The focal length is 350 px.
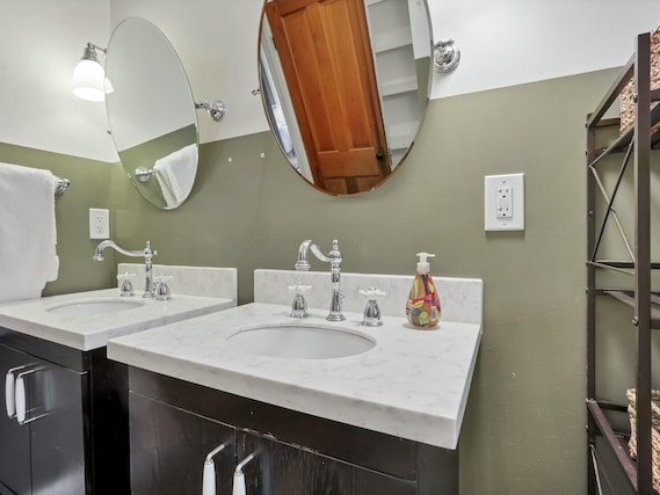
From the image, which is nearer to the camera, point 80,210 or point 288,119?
point 288,119

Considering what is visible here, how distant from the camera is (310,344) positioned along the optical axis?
890 mm

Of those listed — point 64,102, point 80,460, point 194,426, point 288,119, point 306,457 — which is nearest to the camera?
point 306,457

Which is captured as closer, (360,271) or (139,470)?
(139,470)

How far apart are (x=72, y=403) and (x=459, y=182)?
1051 millimetres

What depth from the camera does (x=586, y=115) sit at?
76 centimetres

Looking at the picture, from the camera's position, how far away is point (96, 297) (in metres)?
1.27

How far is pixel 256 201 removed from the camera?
1.16 metres

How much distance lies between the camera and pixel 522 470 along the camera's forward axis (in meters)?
0.81

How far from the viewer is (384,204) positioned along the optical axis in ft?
3.17

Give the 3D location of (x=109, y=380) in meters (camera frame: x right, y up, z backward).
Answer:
(-0.52, -0.32, -0.82)

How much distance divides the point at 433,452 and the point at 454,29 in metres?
0.92

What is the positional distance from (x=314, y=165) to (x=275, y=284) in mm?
389

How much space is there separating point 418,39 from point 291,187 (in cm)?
52

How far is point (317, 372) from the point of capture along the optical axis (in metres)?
0.54

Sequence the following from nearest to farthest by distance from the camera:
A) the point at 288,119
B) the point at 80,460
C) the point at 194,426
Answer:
1. the point at 194,426
2. the point at 80,460
3. the point at 288,119

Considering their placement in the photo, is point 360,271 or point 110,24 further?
point 110,24

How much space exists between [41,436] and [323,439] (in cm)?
83

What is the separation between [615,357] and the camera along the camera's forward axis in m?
0.74

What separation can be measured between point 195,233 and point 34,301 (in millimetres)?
560

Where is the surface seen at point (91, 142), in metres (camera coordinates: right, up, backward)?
(-1.00, 0.44, -1.44)

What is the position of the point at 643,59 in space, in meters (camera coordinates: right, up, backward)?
(0.44, 0.26, -0.50)

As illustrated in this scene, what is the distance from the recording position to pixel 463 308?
85cm
